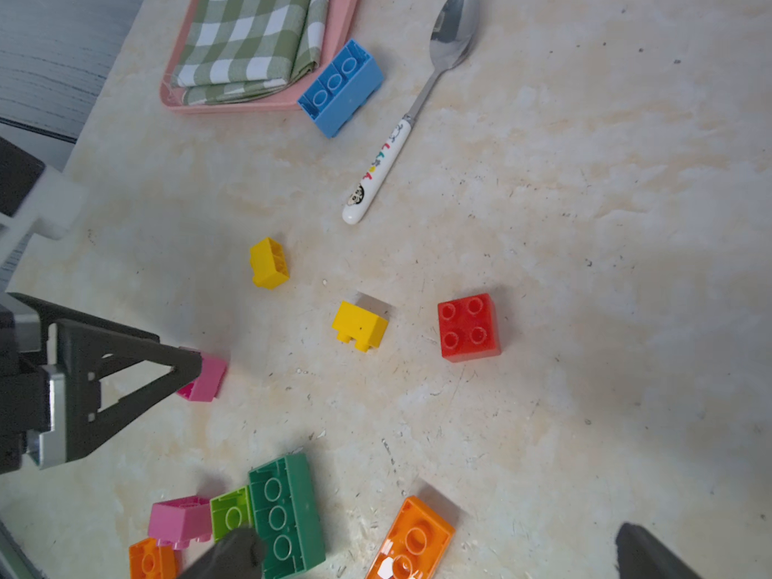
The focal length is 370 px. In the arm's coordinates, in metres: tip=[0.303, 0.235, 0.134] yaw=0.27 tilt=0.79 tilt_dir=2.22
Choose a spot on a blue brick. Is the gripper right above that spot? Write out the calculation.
Blue brick: pixel (348, 81)
Going straight down, the gripper lands at: (518, 478)
Gap right in the image ≈ -0.111 m
Gap up in the image ≈ 0.258 m
Image right, in the arm's axes = (cos(yaw), sin(yaw)) = (cos(0.27), sin(0.27)) = (0.964, 0.267)
Image up, in the arm's axes = (-sin(yaw), cos(yaw)) = (-0.267, 0.964)
Move = gap right × image right + gap up × image up = -0.111 × (0.964, 0.267) + 0.258 × (-0.267, 0.964) = (-0.176, 0.219) m
Goal = tip + move = (0.303, 0.235) + (-0.176, 0.219) = (0.127, 0.454) m
Distance to move = √((-0.176)² + 0.219²) = 0.281 m
Lined up (within 0.02 m)? 0.281 ≥ 0.02, so no
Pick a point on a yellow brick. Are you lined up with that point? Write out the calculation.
Yellow brick: pixel (359, 325)
Going straight down, the gripper lands at: (518, 478)
Gap right in the image ≈ -0.097 m
Gap up in the image ≈ 0.084 m
Image right, in the arm's axes = (cos(yaw), sin(yaw)) = (cos(0.27), sin(0.27)) = (0.964, 0.267)
Image up, in the arm's axes = (-sin(yaw), cos(yaw)) = (-0.267, 0.964)
Move = gap right × image right + gap up × image up = -0.097 × (0.964, 0.267) + 0.084 × (-0.267, 0.964) = (-0.116, 0.055) m
Goal = tip + move = (0.303, 0.235) + (-0.116, 0.055) = (0.187, 0.290) m
Distance to move = √((-0.116)² + 0.055²) = 0.128 m
Lined up (within 0.02 m)? 0.128 ≥ 0.02, so no
